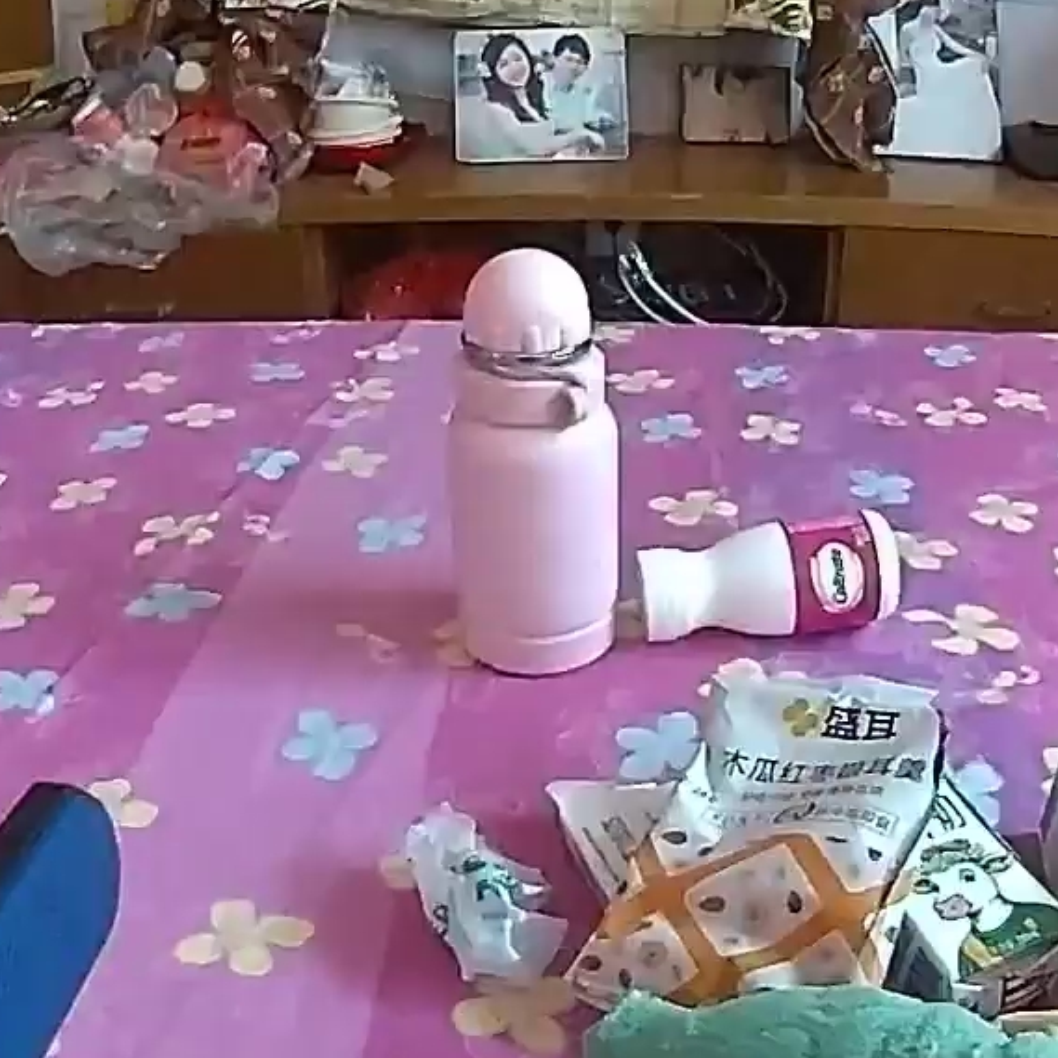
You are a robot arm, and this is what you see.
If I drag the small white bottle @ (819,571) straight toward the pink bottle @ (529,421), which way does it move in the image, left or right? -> left
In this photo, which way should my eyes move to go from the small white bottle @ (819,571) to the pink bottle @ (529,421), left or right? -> left
